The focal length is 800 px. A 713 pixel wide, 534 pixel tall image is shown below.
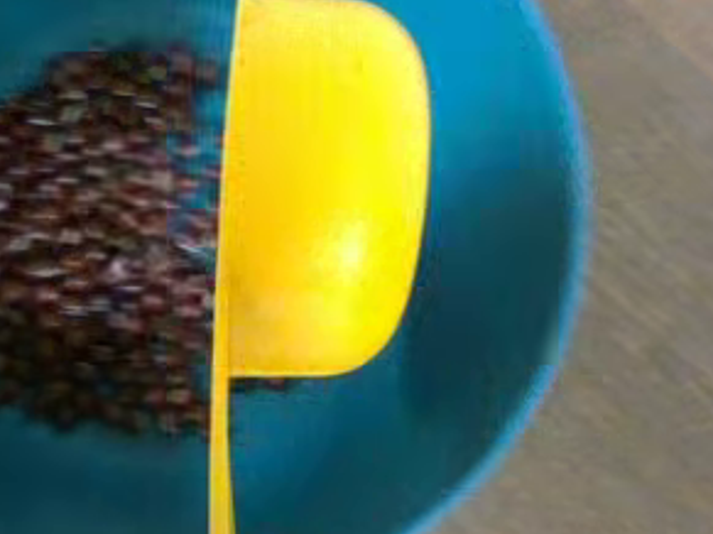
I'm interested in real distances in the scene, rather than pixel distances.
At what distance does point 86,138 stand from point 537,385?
13.1cm

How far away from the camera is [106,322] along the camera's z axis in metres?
0.204

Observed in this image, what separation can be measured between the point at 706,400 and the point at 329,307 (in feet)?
0.754

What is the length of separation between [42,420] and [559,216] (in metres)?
0.134

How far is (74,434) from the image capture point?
195 millimetres

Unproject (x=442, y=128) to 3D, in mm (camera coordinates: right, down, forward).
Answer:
(21, -35, 211)

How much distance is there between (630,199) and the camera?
0.314 meters

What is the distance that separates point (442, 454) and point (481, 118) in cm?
8.1

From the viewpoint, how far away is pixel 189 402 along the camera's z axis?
208 millimetres

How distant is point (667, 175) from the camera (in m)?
0.321

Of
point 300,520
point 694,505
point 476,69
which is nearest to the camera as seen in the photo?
point 300,520

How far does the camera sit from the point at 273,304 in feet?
0.410

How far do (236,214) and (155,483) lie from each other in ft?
0.331

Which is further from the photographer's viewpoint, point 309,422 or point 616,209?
point 616,209

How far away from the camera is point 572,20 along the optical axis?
31.8 cm

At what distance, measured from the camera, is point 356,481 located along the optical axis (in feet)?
0.599

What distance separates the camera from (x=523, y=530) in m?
0.279

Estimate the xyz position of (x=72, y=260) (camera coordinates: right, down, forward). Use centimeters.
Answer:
(-7.5, -0.2, 20.3)

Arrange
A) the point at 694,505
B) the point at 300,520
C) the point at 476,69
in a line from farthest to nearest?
1. the point at 694,505
2. the point at 476,69
3. the point at 300,520

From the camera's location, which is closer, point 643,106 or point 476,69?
point 476,69

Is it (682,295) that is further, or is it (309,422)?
(682,295)

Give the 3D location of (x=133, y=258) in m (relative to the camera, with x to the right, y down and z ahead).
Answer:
(-0.060, -0.002, 0.209)

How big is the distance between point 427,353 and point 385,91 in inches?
3.63
